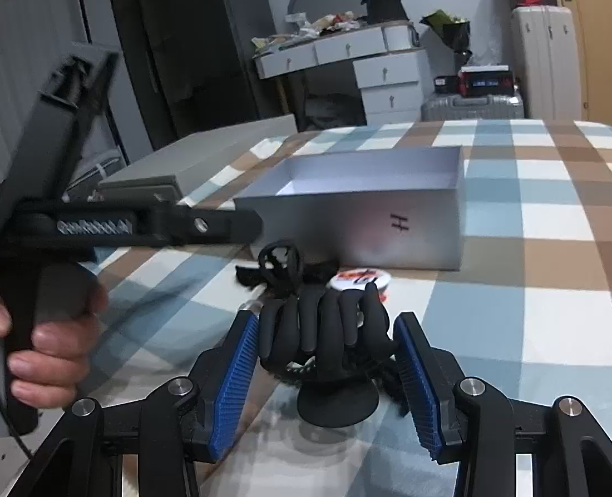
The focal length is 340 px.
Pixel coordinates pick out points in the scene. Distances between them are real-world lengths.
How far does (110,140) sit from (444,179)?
348.6cm

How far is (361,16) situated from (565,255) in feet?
6.760

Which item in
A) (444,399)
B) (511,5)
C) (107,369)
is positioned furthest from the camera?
(511,5)

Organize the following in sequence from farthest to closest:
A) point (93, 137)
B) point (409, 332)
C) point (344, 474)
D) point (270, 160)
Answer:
point (93, 137) → point (270, 160) → point (344, 474) → point (409, 332)

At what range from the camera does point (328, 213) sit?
9.92 inches

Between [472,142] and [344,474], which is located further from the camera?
[472,142]

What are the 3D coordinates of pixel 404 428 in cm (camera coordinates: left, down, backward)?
(-4.5, 8.6, -14.2)

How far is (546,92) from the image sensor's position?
1.164m

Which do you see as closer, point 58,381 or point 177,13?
point 58,381

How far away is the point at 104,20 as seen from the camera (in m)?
2.169

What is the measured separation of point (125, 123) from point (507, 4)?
319.3 centimetres

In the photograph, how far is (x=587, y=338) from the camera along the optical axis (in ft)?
0.462

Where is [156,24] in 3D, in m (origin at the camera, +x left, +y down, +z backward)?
(1.175, -1.673, -2.024)

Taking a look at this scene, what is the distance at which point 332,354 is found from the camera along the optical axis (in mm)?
97

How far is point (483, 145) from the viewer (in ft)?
1.409

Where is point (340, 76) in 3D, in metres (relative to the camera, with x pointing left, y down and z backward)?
(-0.219, -1.132, -2.061)

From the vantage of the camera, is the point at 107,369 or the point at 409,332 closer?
the point at 409,332

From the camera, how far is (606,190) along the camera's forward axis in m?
0.249

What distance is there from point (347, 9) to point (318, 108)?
2.244 feet

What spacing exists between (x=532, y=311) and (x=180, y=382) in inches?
7.66

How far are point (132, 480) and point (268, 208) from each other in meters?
0.220

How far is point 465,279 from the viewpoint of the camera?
0.218 meters

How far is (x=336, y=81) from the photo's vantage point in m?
2.101
